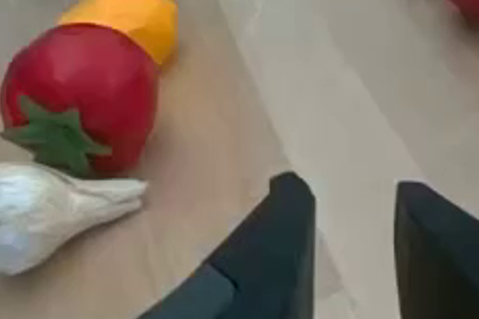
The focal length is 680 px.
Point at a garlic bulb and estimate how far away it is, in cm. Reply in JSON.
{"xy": [34, 208], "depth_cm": 25.8}
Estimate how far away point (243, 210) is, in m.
0.27
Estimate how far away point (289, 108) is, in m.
0.32
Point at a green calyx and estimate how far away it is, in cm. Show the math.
Position in the image: (52, 137)
Opposite edges: (23, 124), (108, 154)
Size in the image = √((108 − 23)² + (154 − 124)²) = 90 px
Actual size ≈ 3.7 cm
Distance from the camera = focal length × actual size ÷ size in the image = 680 × 3.7 ÷ 90 = 28.0 cm
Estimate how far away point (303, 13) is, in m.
0.38
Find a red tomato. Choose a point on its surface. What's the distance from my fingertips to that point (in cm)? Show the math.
Where the fingertips would meet: pixel (363, 206), depth ≈ 10.9 cm
Red tomato: pixel (83, 73), depth ≈ 28.2 cm
Forward = object depth − fingertip depth = 28.2 − 10.9 = 17.3 cm
Right of the fingertips ≈ -10.0 cm
Down from the fingertips ≈ -2.6 cm
Total distance = √(forward² + right² + down²) = √(17.3² + (-10.0)² + (-2.6)²) = 20.2 cm
